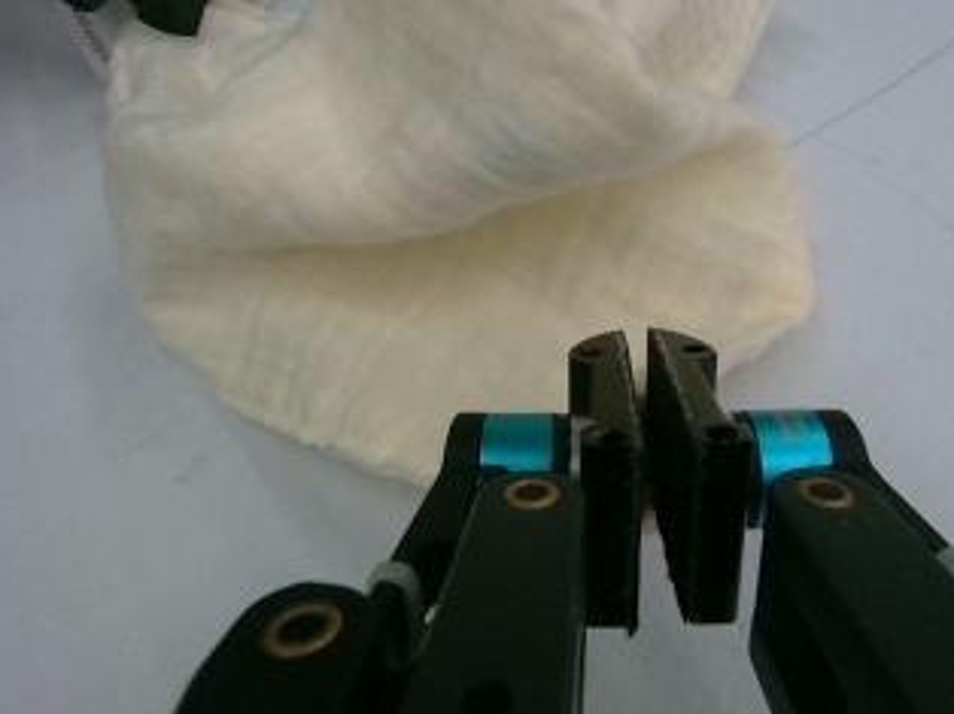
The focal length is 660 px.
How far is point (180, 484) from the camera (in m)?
0.134
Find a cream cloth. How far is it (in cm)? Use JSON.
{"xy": [350, 113], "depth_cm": 11.7}
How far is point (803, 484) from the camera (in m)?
0.072
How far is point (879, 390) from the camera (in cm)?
13.5
